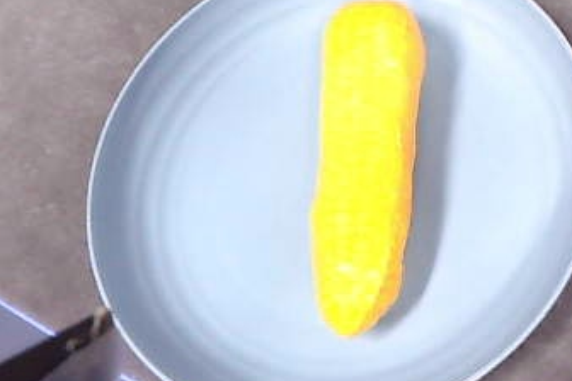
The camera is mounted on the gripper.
The forward distance from the fingertips along the gripper's axis to the corn at <366, 165> is 143 millimeters.
